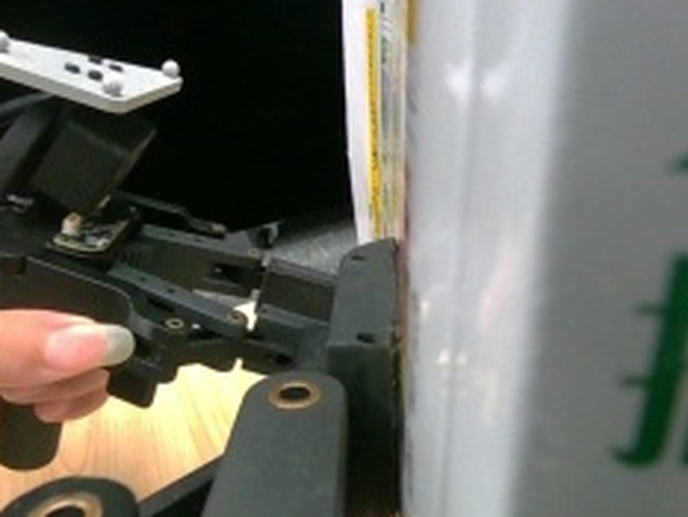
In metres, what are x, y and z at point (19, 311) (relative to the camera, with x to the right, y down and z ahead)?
(-0.099, 0.016, 0.206)

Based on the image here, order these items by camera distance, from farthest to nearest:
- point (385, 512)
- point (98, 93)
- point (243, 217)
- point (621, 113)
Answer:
point (243, 217)
point (98, 93)
point (385, 512)
point (621, 113)

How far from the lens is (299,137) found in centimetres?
138.3

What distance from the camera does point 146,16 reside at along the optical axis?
113.0cm

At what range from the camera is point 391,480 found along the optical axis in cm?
9.3

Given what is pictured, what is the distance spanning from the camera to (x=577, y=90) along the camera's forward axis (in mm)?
37

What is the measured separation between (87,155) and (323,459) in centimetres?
17.7

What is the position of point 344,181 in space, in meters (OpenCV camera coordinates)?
(0.004, -0.178, 1.488)

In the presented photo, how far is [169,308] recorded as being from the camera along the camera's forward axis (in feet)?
0.718

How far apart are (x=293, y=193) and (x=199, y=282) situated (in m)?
1.198

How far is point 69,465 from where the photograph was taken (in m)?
0.333

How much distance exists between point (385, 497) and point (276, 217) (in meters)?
1.391

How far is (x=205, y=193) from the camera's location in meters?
1.366

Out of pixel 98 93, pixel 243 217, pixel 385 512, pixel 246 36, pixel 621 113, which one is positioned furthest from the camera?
pixel 243 217

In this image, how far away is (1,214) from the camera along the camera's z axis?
0.701 feet

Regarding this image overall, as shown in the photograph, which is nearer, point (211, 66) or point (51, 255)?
point (51, 255)

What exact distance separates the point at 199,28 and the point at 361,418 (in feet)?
3.938

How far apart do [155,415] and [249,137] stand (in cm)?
103.9

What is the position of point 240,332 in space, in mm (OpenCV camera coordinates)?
(-34, 25, 219)

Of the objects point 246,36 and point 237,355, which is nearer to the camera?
point 237,355

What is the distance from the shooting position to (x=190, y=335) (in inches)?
8.49

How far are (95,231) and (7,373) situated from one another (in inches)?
2.32

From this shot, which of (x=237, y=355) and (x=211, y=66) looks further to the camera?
(x=211, y=66)
